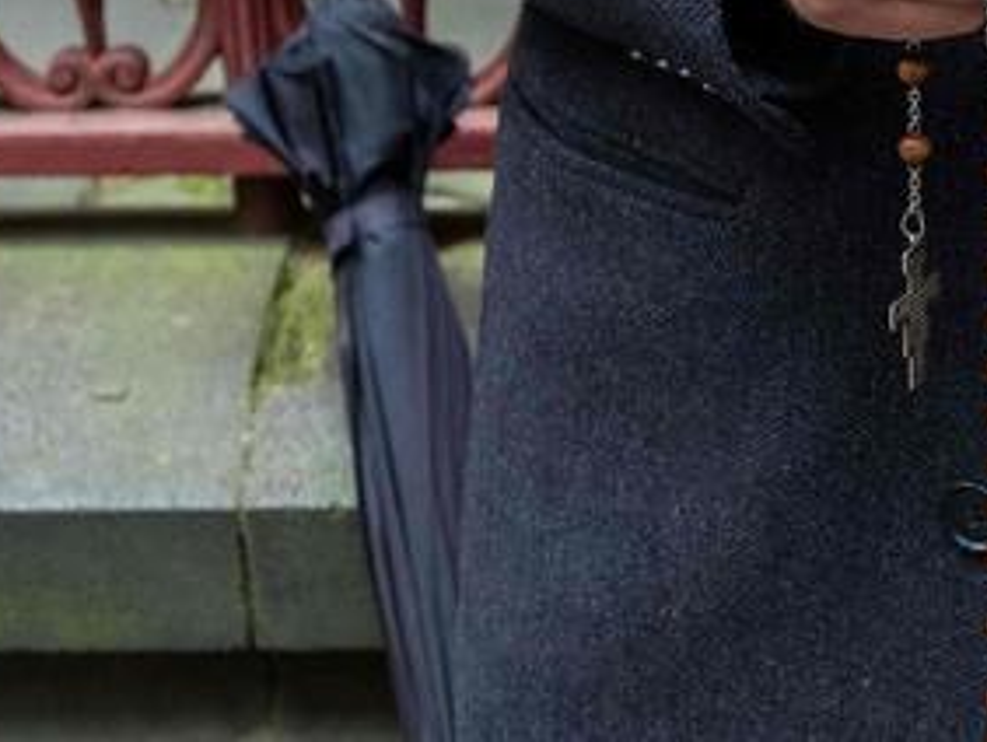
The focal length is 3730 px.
Depth to the coat pocket located at (621, 155), please. (in m) No need to be exact. Number only.
1.5
